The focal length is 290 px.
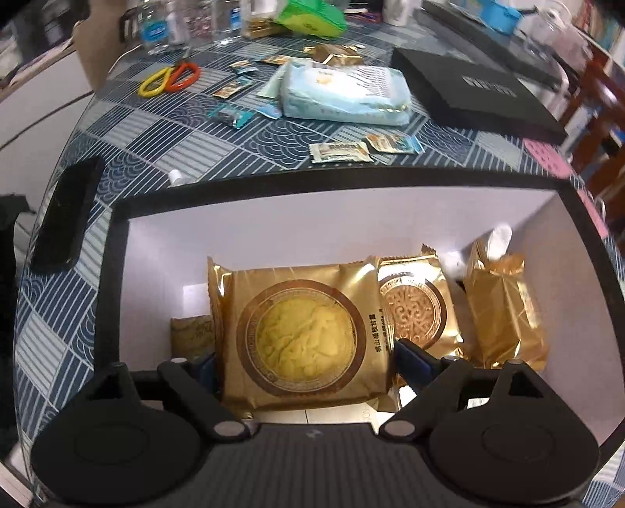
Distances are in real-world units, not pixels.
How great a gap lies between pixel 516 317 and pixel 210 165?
31.2 cm

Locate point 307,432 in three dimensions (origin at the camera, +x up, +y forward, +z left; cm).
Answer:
(-3.7, 6.1, 0.1)

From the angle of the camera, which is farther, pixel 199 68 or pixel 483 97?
pixel 199 68

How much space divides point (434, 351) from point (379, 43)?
2.047 ft

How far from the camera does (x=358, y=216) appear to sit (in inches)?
6.61

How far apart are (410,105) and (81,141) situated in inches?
18.82

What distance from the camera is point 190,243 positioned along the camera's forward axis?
16.1 cm

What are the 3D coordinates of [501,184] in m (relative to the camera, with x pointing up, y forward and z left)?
(0.060, 0.159, -0.126)

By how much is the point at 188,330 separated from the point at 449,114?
1.298 feet

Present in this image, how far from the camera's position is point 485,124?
33.9cm

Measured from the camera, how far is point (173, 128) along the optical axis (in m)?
0.313

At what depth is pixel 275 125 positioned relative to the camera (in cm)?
31.6

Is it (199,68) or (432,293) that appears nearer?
(432,293)

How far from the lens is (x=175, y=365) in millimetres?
89

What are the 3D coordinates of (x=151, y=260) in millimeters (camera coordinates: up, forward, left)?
(8, 151, 94)

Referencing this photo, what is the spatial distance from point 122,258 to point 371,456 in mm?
139

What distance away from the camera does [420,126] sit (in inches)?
13.26

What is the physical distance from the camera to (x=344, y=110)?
0.973ft

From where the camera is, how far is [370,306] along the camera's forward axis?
0.421ft

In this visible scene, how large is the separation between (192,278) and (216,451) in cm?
15.5

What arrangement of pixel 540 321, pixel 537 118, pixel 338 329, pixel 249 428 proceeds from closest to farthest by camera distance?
1. pixel 249 428
2. pixel 338 329
3. pixel 540 321
4. pixel 537 118

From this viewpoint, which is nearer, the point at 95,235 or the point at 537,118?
the point at 95,235

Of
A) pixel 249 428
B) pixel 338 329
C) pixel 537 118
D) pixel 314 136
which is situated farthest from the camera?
pixel 537 118
